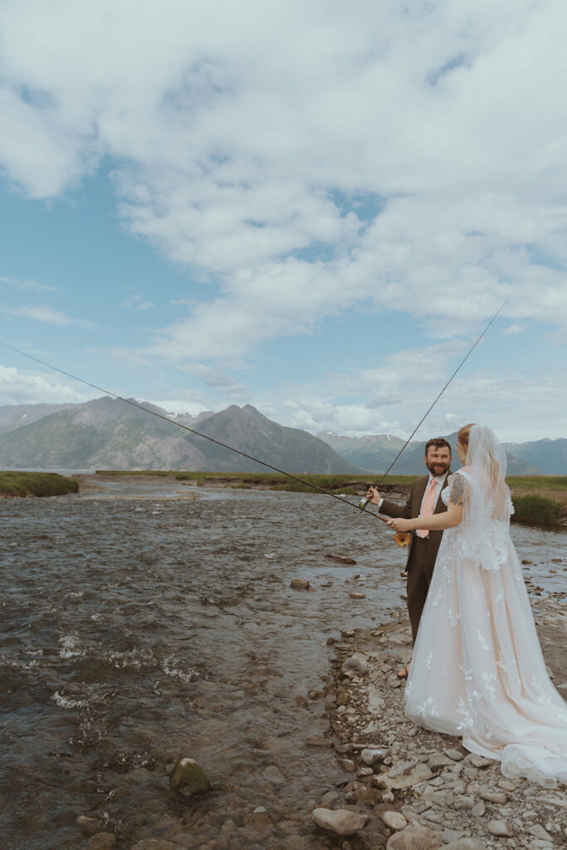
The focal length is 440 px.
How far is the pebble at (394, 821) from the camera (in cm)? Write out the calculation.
Endpoints: (382, 821), (407, 821)
Physical size ≈ 27.1 cm
Size in pixels = 407 - 382 = 25 px
Distance = focal length · physical size / size in pixels = 440 · 27.1 / 25 = 477.0 cm
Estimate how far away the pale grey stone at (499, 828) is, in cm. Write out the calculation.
Endpoints: (486, 828), (511, 828)
Physical size ≈ 24.1 cm
Size in pixels = 511 - 486 = 25 px
Distance = focal length · physical size / size in pixels = 440 · 24.1 / 25 = 424.2 cm
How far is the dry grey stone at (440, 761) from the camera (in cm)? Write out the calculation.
Endpoints: (427, 762), (453, 762)
Physical size ≈ 33.1 cm
Size in pixels = 453 - 427 = 26 px
Distance = focal length · physical size / size in pixels = 440 · 33.1 / 26 = 560.2 cm
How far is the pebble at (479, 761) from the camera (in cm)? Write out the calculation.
Endpoints: (466, 756), (492, 765)
Physical size ≈ 32.9 cm
Size in pixels = √((492 - 466)² + (765 - 756)²) = 28 px
Distance = focal length · physical size / size in pixels = 440 · 32.9 / 28 = 517.0 cm
